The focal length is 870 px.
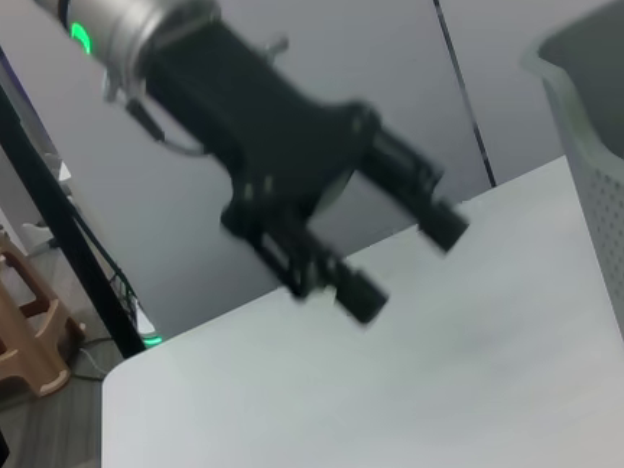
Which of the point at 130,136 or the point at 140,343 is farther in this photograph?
the point at 140,343

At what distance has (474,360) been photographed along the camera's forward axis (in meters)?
0.586

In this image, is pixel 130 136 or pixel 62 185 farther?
pixel 62 185

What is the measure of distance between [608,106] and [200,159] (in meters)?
0.446

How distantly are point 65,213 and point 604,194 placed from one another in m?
0.970

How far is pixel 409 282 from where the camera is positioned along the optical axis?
711 mm

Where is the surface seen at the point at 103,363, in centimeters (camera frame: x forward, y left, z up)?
(252.7, 60.9, -37.8)

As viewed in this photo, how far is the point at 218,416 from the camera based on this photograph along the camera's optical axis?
2.119ft

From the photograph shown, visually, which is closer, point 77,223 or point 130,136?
point 130,136

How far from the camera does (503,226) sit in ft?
2.409

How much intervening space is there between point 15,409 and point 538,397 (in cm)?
222.7

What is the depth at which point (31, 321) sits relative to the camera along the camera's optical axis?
269.5 centimetres

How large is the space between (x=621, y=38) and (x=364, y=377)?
0.900 feet

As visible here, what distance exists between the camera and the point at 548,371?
21.51 inches

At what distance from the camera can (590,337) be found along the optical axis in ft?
1.841

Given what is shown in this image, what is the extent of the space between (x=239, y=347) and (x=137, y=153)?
0.237m

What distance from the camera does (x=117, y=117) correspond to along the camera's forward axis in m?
0.830

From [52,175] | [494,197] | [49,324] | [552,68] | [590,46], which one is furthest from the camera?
[49,324]

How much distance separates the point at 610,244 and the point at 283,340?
0.314m

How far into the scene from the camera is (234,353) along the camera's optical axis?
72.2cm

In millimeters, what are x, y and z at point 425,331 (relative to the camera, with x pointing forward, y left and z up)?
(639, -83, -71)

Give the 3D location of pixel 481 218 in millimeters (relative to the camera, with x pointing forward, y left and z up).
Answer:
(762, -146, 13)

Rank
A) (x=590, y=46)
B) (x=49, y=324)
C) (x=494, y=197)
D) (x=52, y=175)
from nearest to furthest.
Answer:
(x=590, y=46) → (x=494, y=197) → (x=52, y=175) → (x=49, y=324)
